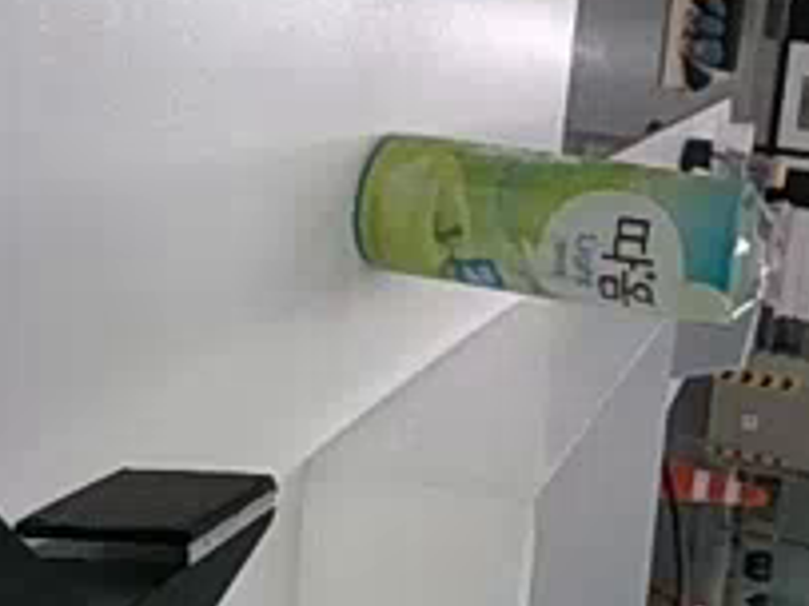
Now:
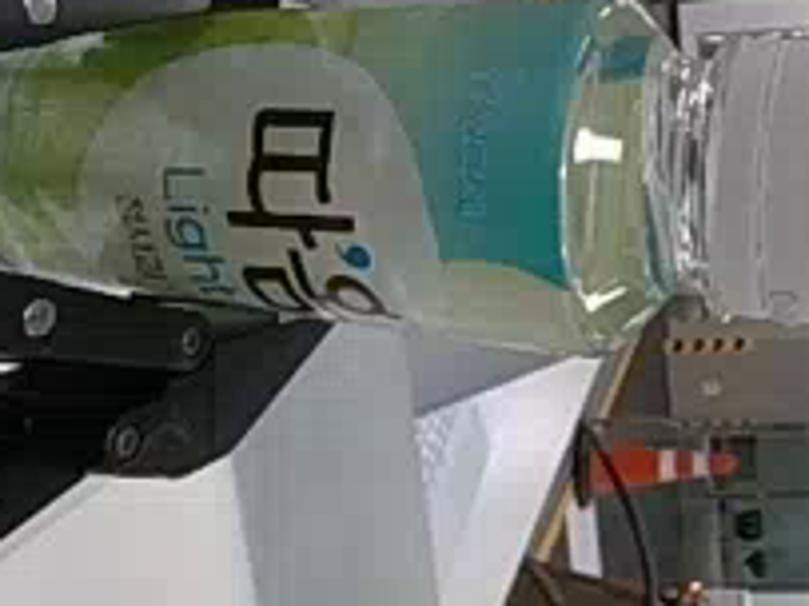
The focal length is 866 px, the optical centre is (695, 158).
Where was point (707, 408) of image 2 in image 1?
[741, 440]
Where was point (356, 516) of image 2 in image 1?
[616, 456]
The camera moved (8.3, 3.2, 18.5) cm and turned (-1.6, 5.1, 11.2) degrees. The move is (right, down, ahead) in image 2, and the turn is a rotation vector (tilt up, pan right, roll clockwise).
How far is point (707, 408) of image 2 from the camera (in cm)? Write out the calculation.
Same point in image 1: (741, 440)
Lens distortion: small
With the camera's turn undone = (741, 440) rotated by (1.6, -5.1, -11.2) degrees = (715, 406)
Disparity in x = 715 - 707 = 8 px, too small to triangulate
Depth ≈ 594.2 cm
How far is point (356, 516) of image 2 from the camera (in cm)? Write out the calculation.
Same point in image 1: (616, 456)
Lens distortion: small
With the camera's turn undone = (616, 456) rotated by (1.6, -5.1, -11.2) degrees = (596, 449)
Disparity in x = 596 - 356 = 240 px
Pixels from centre = 596 - 695 = -99 px
Depth = (focal length * move right - pixels from centre * move ahead) / disparity = (866 * 8.3 - (-99) * 18.5) / 240 = (7187.8 - (-1831.5)) / 240 = 9019.3 / 240 = 37.6 cm
